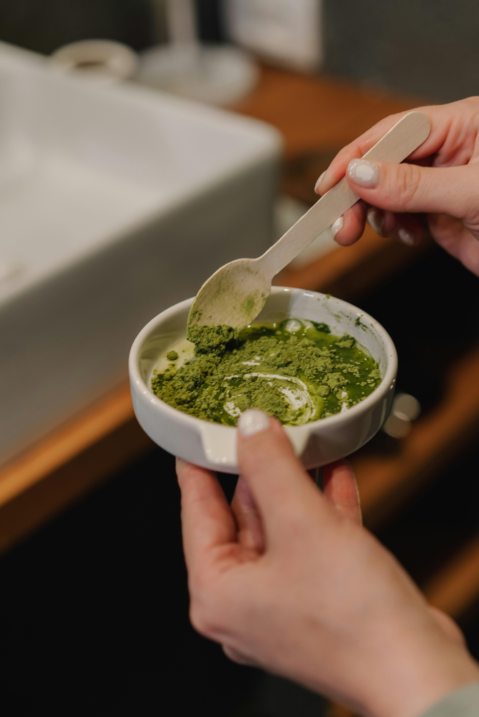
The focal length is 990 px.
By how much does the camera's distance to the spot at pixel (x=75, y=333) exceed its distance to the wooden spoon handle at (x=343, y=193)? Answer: Roughly 0.121 m
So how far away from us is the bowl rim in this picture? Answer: Roughly 0.339 m
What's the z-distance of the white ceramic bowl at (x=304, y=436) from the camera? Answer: Roughly 0.339 m
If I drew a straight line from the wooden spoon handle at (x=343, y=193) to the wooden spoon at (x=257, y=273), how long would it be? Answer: Roughly 0.048 m
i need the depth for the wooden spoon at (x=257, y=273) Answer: Roughly 0.386 m
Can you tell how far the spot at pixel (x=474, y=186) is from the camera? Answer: Roughly 0.404 m
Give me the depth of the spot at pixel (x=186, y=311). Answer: Roughly 0.383 m
